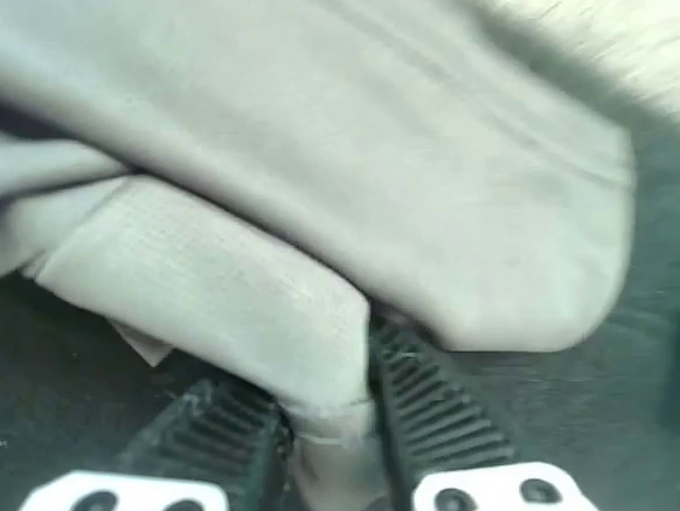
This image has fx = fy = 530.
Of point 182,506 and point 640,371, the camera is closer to point 182,506.
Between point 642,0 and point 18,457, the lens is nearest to point 642,0.
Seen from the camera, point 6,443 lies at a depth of 18.3 cm.
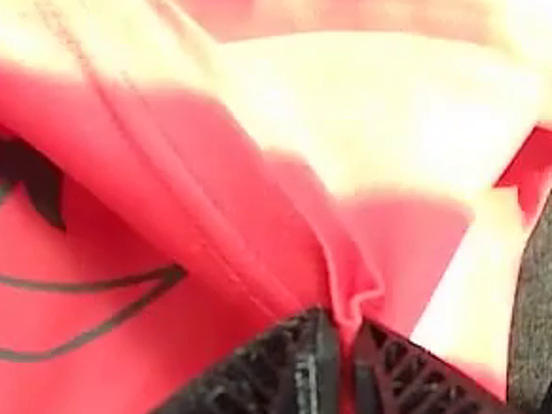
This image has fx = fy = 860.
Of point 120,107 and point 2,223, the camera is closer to point 120,107.
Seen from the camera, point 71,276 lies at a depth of 22.4 cm.
